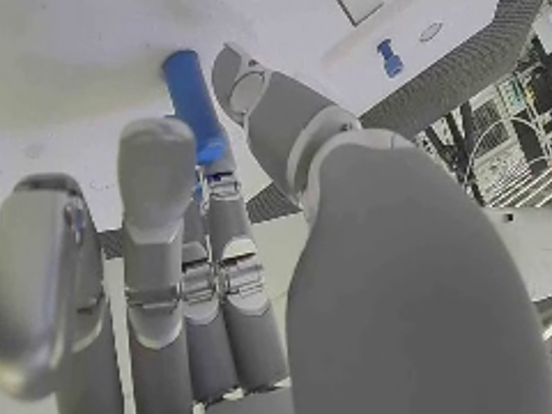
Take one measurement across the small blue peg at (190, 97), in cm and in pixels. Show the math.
Real size ≈ 4.6 cm
Opposite edges: (175, 51), (214, 164)
Size in pixels = √((214 - 175)² + (164 - 51)²) = 120 px
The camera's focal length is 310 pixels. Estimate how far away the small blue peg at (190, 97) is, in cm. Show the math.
Distance = focal length · real size / size in pixels = 310 · 4.6 / 120 = 11.9 cm
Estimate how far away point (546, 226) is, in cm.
35.0
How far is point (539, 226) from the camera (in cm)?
35.0
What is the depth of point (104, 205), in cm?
22.3
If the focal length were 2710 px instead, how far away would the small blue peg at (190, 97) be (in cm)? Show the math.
Distance = focal length · real size / size in pixels = 2710 · 4.6 / 120 = 103.9 cm
